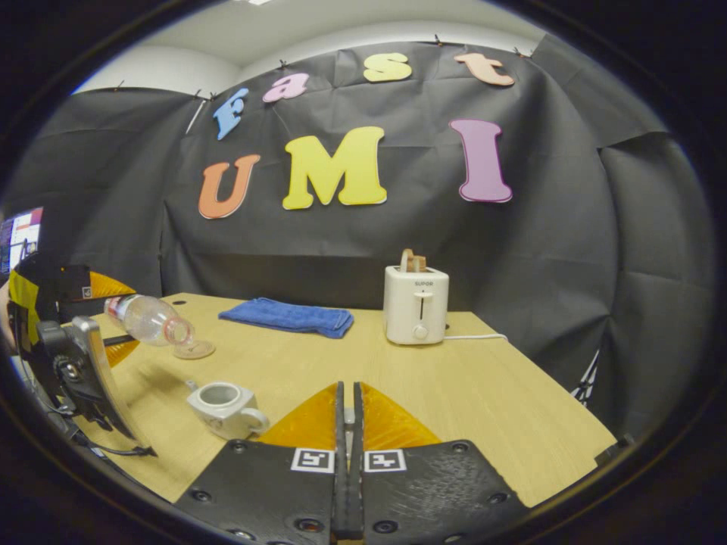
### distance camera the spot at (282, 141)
~78.0 centimetres

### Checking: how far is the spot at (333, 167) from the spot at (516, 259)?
~64.9 centimetres

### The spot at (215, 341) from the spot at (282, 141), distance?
~83.2 centimetres

